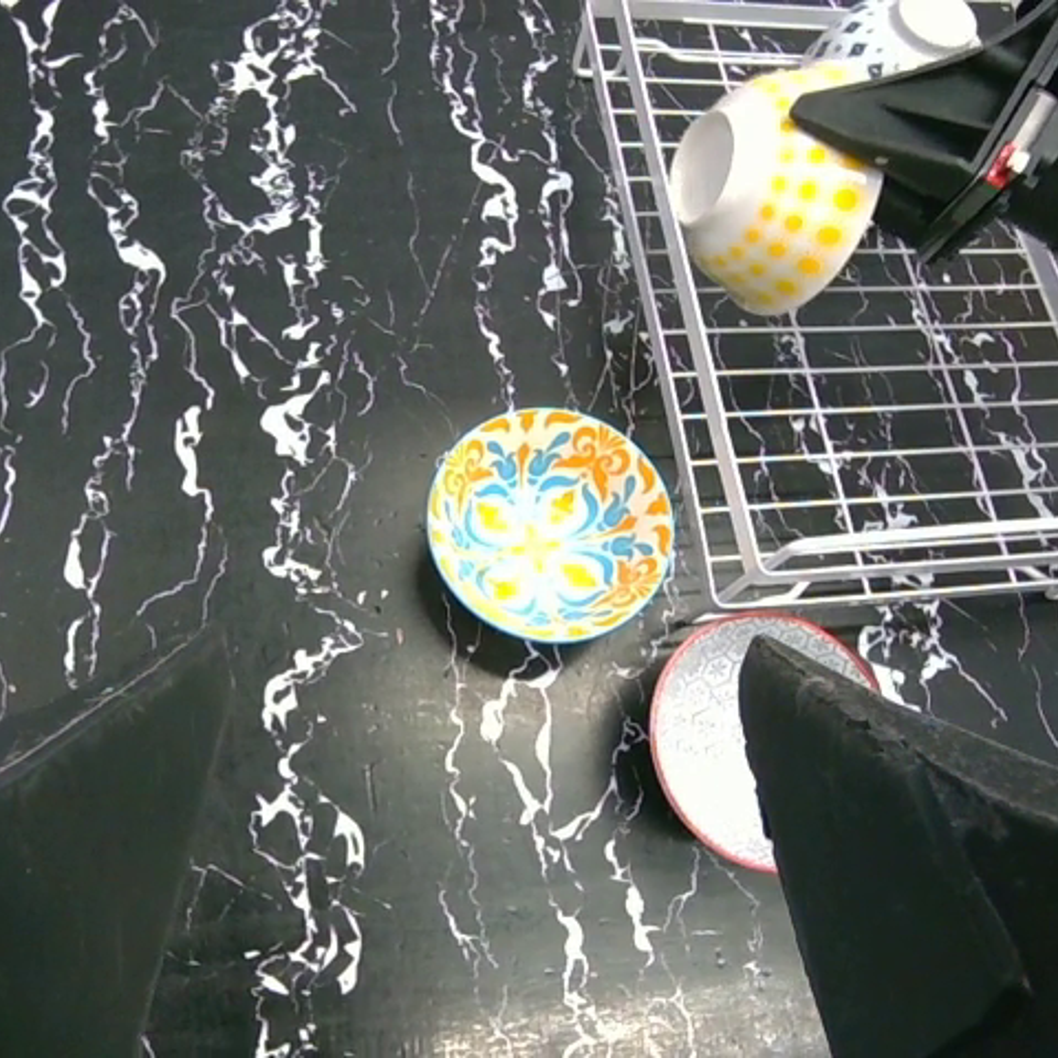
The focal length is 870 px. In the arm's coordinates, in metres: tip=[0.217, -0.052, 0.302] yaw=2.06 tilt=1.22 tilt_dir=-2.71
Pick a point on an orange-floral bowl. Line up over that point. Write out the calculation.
Orange-floral bowl: pixel (547, 508)
Where the gripper would land: (402, 775)
Error right in the image ≈ 0.073 m
Error up in the image ≈ 0.139 m
Image right, in the arm's axes = (cos(yaw), sin(yaw)) = (cos(2.06), sin(2.06)) = (-0.470, 0.883)
Image up, in the arm's axes = (-sin(yaw), cos(yaw)) = (-0.883, -0.470)
Move = error right * image right + error up * image up = 0.073 * (-0.470, 0.883) + 0.139 * (-0.883, -0.470) = (-0.157, -0.001) m
New position = tip + move = (0.217, -0.052) + (-0.157, -0.001) = (0.060, -0.053) m
Length of the move = sqrt((-0.157)^2 + (-0.001)^2) = 0.157 m
Lined up already (within 0.02 m)? 0.157 >= 0.02, so no
